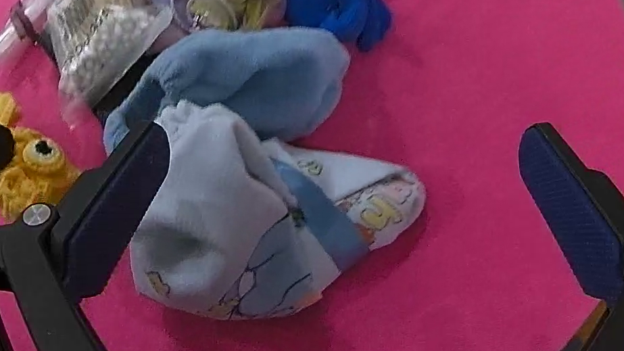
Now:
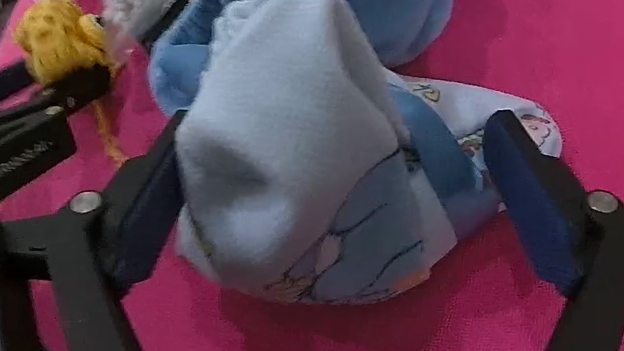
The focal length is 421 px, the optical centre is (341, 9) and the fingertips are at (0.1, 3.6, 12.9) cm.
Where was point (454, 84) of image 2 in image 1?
[337, 157]
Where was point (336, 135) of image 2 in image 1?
[244, 212]
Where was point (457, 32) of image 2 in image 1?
[343, 112]
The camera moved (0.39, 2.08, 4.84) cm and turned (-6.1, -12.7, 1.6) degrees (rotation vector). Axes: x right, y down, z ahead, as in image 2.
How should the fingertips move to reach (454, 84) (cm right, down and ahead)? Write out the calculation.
In image 1: (337, 157)
Lens distortion: too large to triangulate
Estimated depth ≈ 13.0 cm
Right of the camera = (x − centre x) × depth / focal length = (454 − 341) × 13.0 / 421 = 3.5 cm
Down from the camera = (y − centre y) × depth / focal length = (84 − 9) × 13.0 / 421 = 2.3 cm
From the fingertips = (right, down, depth) − fingertips = (3.5, 2.3, 13.0) − (0.1, 3.6, 12.9) = (3.4, -1.3, 0.1) cm
Is that point where the fingertips would close? maybe
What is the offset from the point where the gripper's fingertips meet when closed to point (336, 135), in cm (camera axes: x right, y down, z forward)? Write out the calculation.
In image 1: (244, 212)
Lens distortion: too large to triangulate
Estimated depth ≈ 8.9 cm
Right of the camera = (x − centre x) × depth / focal length = (336 − 341) × 8.9 / 421 = -0.1 cm
Down from the camera = (y − centre y) × depth / focal length = (135 − 9) × 8.9 / 421 = 2.7 cm
From the fingertips = (right, down, depth) − fingertips = (-0.1, 2.7, 8.9) − (0.1, 3.6, 12.9) = (-0.2, -0.9, -4.0) cm
Is that point where the fingertips would close? no
